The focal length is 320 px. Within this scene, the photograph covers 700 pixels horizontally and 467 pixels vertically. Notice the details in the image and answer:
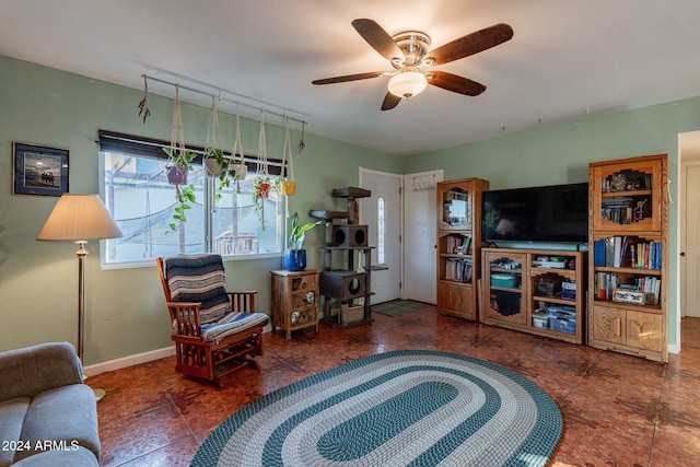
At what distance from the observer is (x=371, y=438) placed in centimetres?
187

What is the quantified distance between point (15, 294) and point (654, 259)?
5308mm

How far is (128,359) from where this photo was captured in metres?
2.83

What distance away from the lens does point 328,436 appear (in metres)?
1.87

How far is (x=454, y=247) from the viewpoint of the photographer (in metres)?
4.57

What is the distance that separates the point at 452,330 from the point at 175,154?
347 centimetres

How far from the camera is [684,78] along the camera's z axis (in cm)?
260

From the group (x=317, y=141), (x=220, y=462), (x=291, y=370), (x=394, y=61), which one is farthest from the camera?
(x=317, y=141)

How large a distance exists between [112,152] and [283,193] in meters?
1.48

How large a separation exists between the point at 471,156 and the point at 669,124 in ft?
6.53

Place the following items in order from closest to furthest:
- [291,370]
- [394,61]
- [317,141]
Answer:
[394,61] < [291,370] < [317,141]

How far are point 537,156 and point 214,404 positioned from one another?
13.8 feet

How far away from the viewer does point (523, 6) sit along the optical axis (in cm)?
177

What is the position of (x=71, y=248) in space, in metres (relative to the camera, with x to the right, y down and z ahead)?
(-2.22, 0.12, 2.60)

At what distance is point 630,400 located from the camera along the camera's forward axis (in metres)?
2.27

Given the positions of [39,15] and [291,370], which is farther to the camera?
[291,370]

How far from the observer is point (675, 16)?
1843 mm

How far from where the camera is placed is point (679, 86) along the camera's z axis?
276cm

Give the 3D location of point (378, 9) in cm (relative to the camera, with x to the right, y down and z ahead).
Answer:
(16, -124, 180)

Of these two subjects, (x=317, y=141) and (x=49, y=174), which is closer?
(x=49, y=174)

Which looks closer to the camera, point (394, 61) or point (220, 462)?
point (220, 462)

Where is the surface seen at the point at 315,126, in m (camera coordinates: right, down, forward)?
(-0.41, -1.29, 3.90)

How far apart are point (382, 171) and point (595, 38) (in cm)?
325
